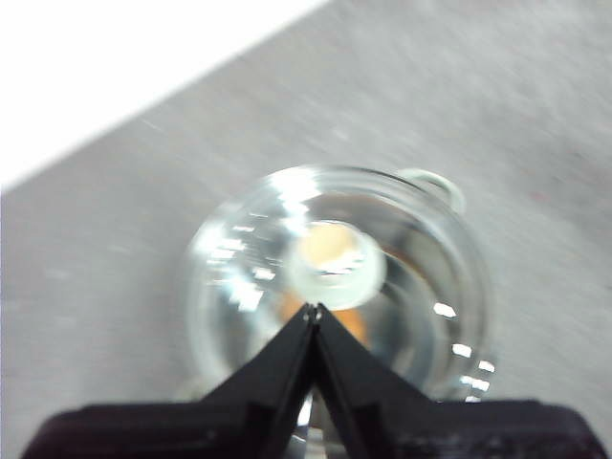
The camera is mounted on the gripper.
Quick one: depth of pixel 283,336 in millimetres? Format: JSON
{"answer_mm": 106}

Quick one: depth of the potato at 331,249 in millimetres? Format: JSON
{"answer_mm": 293}

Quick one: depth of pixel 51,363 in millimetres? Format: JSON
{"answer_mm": 477}

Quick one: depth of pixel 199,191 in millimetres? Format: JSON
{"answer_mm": 597}

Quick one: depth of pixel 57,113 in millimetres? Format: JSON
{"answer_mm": 630}

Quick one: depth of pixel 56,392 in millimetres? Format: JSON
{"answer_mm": 457}

